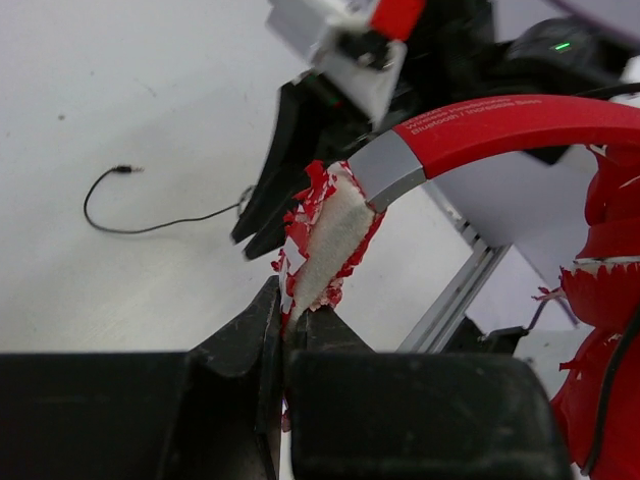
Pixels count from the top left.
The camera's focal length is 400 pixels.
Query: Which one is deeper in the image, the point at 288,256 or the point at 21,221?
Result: Given the point at 21,221 and the point at 288,256, the farther one from the lens is the point at 21,221.
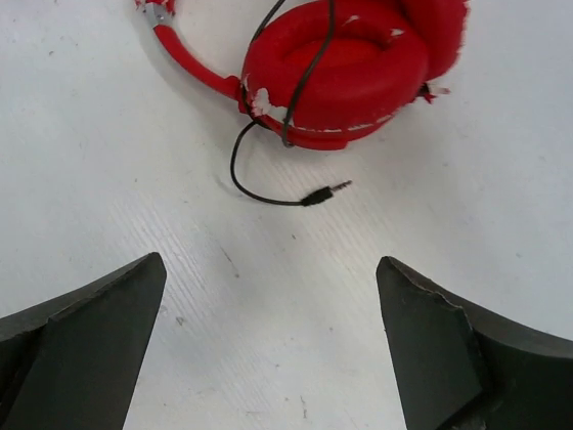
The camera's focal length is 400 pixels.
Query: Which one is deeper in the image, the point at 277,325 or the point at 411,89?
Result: Given the point at 411,89 and the point at 277,325, the farther one from the lens is the point at 277,325.
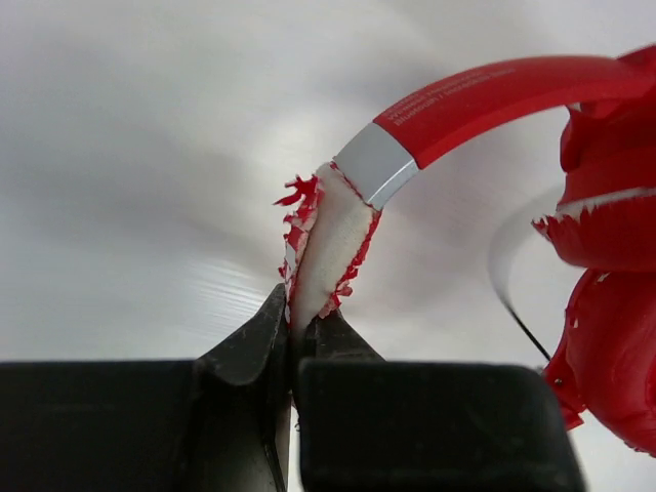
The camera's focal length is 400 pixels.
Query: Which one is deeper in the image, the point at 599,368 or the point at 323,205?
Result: Given the point at 323,205 and the point at 599,368, the farther one from the lens is the point at 599,368.
